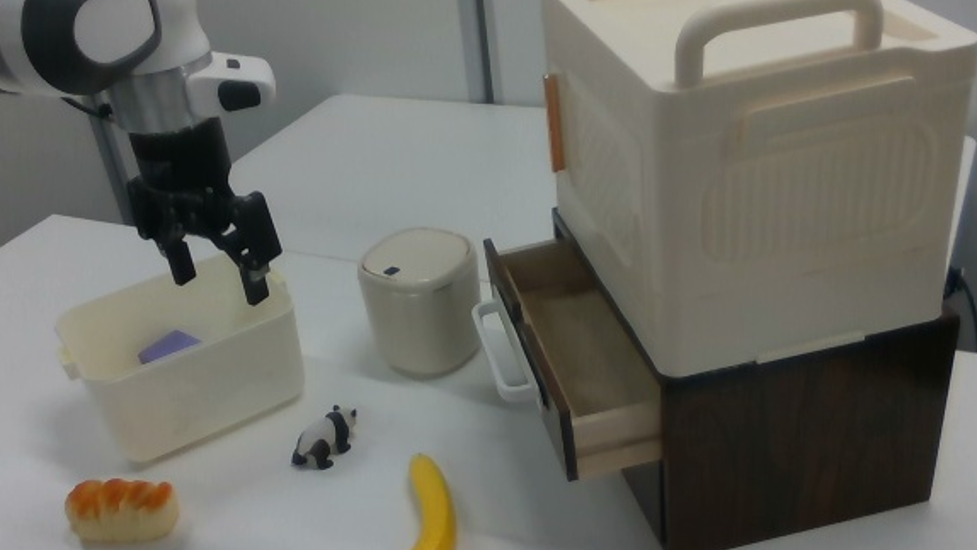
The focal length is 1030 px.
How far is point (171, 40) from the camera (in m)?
0.782
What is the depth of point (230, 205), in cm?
86.0
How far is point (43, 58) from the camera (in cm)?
68.9
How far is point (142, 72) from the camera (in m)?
0.788
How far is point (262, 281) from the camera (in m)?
0.899
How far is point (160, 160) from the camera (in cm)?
83.1
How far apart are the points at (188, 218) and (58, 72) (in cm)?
21.0
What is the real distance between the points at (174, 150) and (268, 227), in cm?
9.8
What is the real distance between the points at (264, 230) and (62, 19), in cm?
24.1
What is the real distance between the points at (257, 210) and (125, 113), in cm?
12.7
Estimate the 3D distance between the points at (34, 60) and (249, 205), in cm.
21.0
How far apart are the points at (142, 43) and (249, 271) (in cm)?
22.2
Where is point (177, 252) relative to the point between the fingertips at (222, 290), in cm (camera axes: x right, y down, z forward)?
-4.1, -3.4, 0.4
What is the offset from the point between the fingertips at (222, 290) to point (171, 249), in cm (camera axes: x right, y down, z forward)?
-4.6, -3.7, -0.2
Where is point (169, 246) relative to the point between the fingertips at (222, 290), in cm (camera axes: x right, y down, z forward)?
-4.7, -4.0, -0.5
